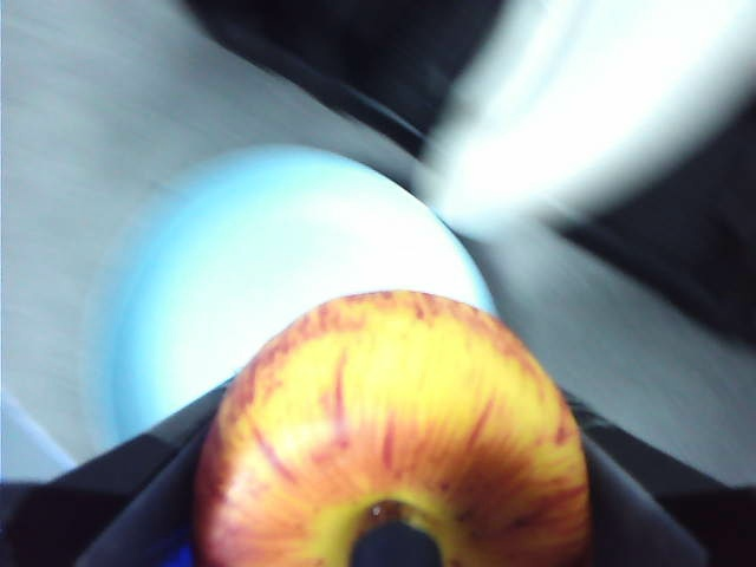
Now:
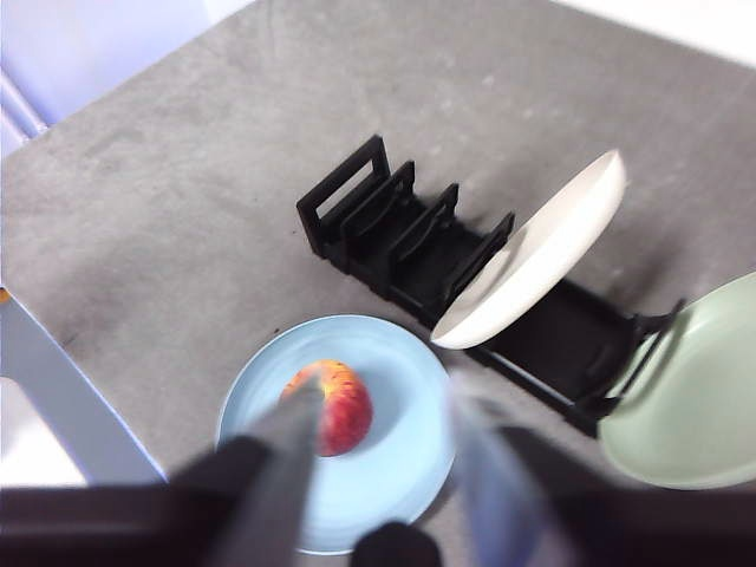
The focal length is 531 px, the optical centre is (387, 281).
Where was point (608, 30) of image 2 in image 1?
out of view
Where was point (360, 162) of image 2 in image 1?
out of view
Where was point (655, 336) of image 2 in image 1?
out of view
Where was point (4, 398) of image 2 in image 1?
out of view
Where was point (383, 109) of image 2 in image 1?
out of view
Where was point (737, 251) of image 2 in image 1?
out of view
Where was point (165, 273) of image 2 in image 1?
out of view
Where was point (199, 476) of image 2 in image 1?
on the gripper
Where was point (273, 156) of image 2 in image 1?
out of view
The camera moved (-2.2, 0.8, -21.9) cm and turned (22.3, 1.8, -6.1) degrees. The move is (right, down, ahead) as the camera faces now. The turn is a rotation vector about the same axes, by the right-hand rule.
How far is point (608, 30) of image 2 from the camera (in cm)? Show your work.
Match in image 1: out of view, so can't triangulate
Depth: about 72.1 cm
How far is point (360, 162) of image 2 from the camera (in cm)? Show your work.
Match in image 1: out of view, so can't triangulate
Depth: about 53.3 cm
